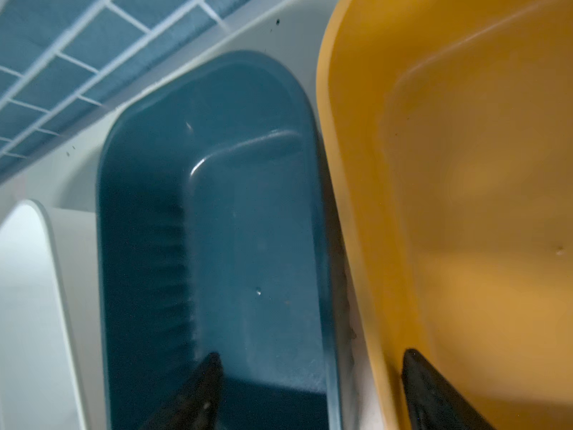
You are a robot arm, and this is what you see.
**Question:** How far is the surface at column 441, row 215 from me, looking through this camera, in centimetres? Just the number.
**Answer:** 12.7

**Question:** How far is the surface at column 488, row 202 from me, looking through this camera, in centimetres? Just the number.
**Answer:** 11.6

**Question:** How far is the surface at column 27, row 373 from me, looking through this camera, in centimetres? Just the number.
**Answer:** 34.9

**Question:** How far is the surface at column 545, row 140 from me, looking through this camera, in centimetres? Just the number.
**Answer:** 10.5

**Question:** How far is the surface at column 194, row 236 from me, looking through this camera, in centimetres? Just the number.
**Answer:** 21.7

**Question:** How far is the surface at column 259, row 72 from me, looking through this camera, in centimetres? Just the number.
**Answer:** 12.1

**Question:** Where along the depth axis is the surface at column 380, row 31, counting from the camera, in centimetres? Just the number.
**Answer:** 11.0

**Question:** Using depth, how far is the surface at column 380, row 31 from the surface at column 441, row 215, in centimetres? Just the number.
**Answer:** 9.1

